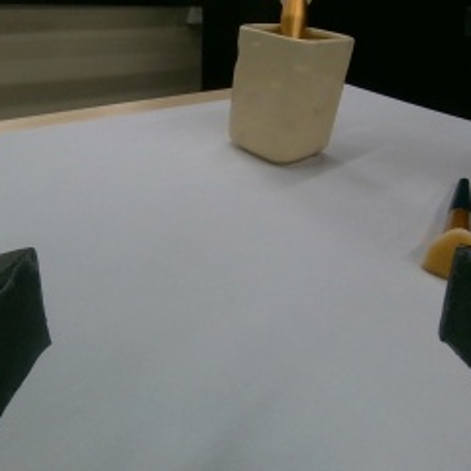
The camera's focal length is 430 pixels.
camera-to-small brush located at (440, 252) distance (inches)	10.6
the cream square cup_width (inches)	3.8
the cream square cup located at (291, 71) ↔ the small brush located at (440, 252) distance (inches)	7.1
